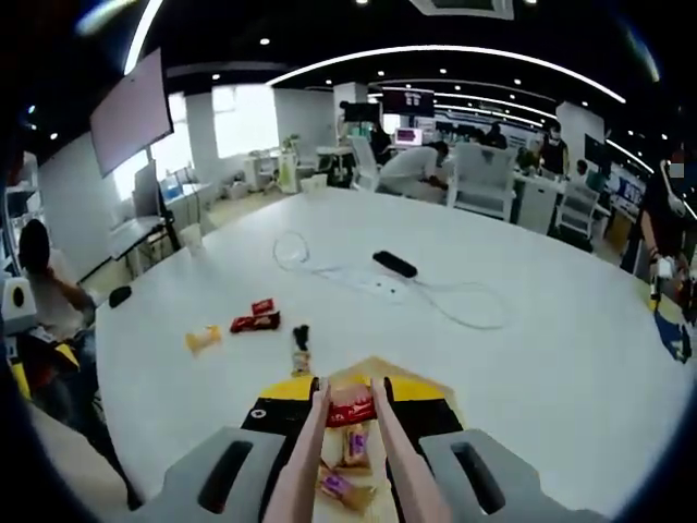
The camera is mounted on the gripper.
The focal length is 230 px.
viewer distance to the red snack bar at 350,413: 9.6 cm.
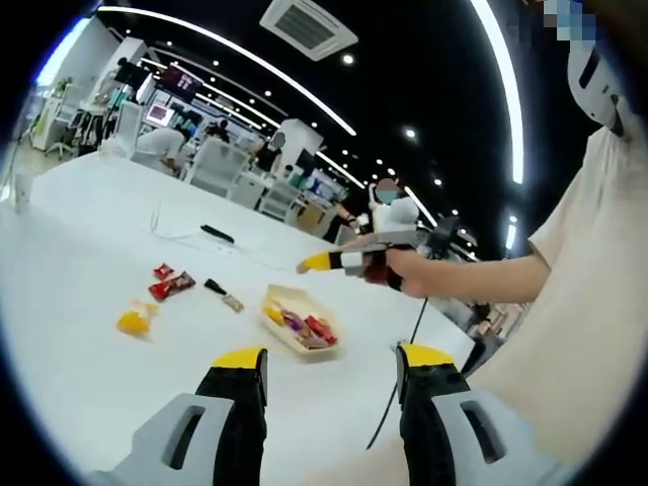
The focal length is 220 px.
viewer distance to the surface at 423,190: 490.9 cm.
